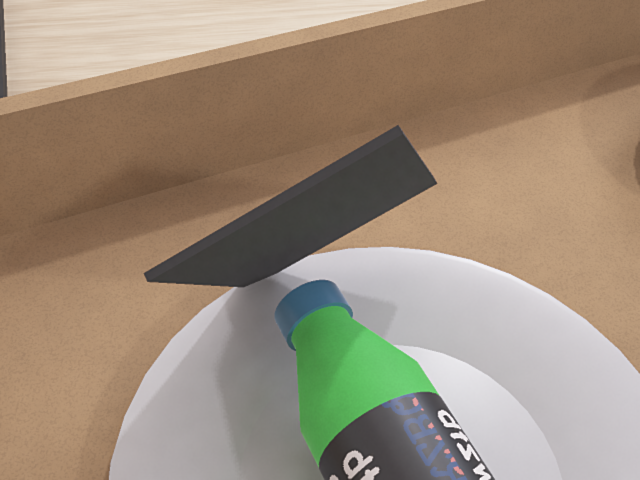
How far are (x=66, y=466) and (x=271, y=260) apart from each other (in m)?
0.117

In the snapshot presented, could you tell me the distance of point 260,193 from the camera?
39.9 centimetres

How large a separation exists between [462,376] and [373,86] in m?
0.176

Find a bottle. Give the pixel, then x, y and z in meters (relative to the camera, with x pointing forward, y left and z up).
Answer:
(367, 398), at (0.249, -0.016, -0.054)

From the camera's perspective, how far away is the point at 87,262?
0.363m

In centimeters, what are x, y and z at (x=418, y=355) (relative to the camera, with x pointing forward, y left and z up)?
(32.8, -4.4, -5.2)

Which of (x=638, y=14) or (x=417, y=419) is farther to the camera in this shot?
(x=638, y=14)

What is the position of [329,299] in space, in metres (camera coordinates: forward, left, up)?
(0.291, -0.004, -0.024)

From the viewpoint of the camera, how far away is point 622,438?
0.969 feet

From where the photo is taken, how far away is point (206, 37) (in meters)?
0.502

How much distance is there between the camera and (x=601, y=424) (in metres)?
0.300

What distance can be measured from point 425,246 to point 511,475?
127 mm

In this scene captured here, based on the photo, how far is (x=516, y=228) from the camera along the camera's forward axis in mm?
388

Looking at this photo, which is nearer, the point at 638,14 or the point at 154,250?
the point at 154,250

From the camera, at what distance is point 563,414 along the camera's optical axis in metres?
0.307

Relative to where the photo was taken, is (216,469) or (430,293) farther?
(430,293)

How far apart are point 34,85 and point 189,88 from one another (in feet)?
0.512

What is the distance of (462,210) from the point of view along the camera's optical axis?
0.395m
